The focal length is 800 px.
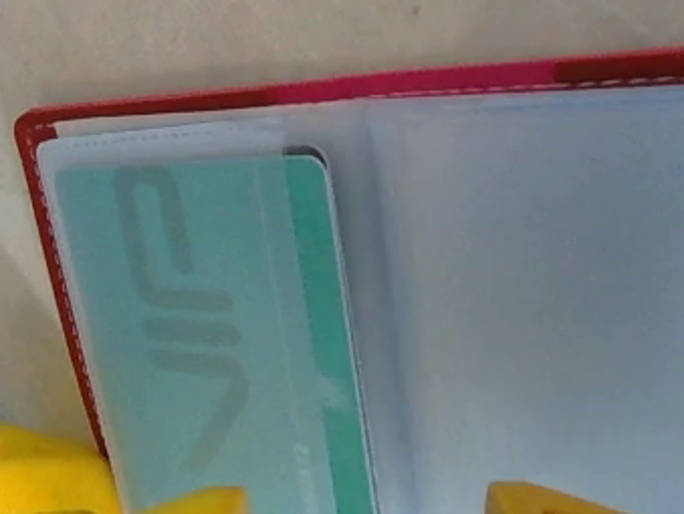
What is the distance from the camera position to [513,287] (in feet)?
0.372

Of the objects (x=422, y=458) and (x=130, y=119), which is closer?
(x=422, y=458)

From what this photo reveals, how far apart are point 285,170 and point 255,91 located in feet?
0.063

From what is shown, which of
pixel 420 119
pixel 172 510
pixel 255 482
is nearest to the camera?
pixel 172 510

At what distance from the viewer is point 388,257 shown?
0.113 meters

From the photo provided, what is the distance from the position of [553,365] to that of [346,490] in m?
0.039

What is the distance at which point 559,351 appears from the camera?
113 mm

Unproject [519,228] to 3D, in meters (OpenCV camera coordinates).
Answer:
(0.025, -0.004, 0.110)

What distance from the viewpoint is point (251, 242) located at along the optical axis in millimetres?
120

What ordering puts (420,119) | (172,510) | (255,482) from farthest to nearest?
(255,482)
(420,119)
(172,510)

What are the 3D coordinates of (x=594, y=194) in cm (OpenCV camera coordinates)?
(3.3, -0.8, 10.4)

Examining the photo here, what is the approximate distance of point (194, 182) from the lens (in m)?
0.121

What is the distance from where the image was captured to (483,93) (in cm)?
10.7

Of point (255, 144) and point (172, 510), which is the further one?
point (255, 144)

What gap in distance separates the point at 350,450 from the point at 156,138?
57mm

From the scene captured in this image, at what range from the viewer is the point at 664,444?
10.9cm

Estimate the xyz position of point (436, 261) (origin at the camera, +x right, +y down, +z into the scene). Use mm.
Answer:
(14, 1, 116)

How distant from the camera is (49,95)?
14.9cm

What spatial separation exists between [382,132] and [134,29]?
0.050m

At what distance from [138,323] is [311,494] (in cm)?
4.1

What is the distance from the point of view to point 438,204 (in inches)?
4.51

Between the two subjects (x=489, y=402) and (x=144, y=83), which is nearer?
(x=489, y=402)

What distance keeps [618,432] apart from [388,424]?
0.033m
